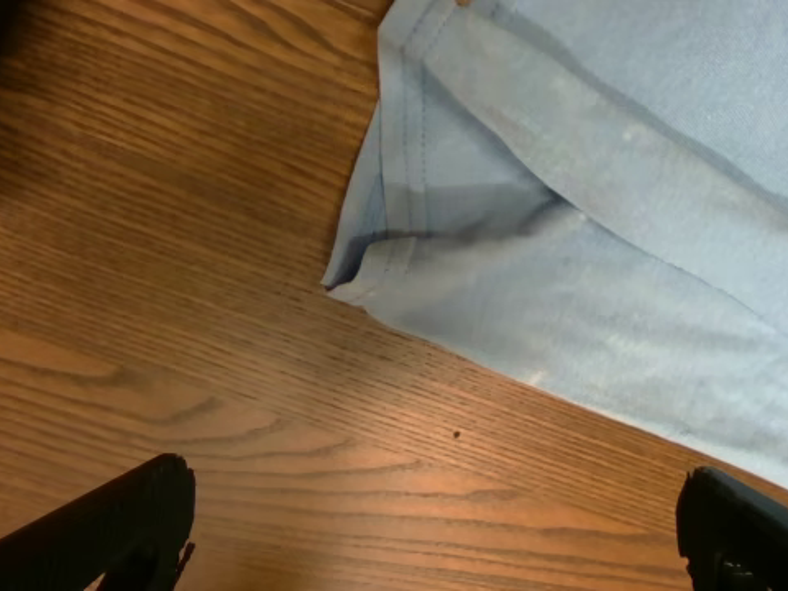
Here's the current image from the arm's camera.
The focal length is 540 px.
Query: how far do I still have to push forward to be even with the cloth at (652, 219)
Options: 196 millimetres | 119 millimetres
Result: 119 millimetres
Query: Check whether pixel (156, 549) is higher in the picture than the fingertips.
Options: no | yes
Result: no
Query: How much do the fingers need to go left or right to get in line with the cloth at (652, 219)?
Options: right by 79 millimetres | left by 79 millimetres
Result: right by 79 millimetres
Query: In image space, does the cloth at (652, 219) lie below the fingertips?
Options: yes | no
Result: no
